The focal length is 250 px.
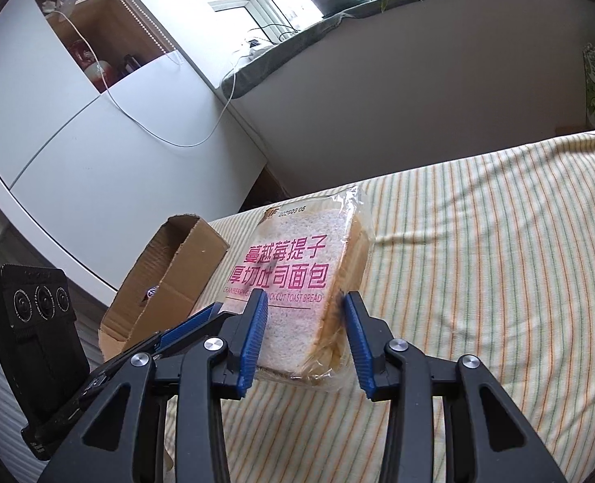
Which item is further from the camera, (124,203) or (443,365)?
(124,203)

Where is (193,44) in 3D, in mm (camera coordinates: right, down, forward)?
(-339, -631, 568)

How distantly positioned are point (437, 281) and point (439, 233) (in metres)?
0.044

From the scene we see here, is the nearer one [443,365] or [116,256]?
[443,365]

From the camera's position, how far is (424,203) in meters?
0.211

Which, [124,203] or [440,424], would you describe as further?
[124,203]

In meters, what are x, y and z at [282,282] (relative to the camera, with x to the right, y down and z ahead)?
(-0.008, 0.021, 0.129)

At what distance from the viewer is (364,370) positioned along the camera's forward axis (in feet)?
0.242

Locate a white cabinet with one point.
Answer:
(78, 160)

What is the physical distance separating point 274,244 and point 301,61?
591mm

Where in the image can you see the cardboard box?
[179, 270]

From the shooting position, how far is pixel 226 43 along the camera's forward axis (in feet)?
2.240

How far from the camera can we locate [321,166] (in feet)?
2.578

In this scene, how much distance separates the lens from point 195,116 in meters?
0.607

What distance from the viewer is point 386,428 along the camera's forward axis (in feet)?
0.386

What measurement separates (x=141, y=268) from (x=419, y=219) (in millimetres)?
444

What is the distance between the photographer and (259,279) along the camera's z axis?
0.464ft

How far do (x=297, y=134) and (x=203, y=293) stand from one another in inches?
22.60

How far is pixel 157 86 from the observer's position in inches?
19.65
